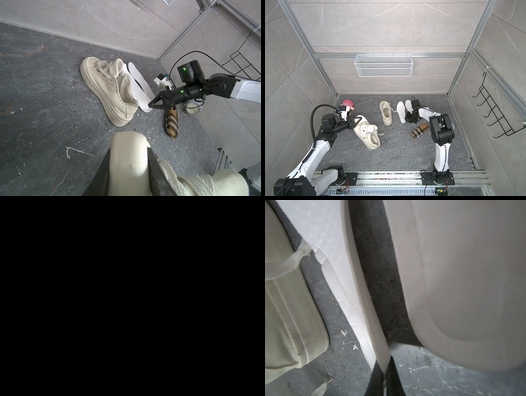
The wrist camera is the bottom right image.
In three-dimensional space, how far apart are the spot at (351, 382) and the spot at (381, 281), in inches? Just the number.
7.2

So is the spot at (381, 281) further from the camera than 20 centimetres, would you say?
no

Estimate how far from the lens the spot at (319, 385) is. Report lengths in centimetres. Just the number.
27.2

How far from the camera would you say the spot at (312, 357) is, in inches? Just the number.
5.9

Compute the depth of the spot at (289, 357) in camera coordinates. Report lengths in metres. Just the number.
0.127

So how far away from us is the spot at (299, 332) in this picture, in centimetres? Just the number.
13.2

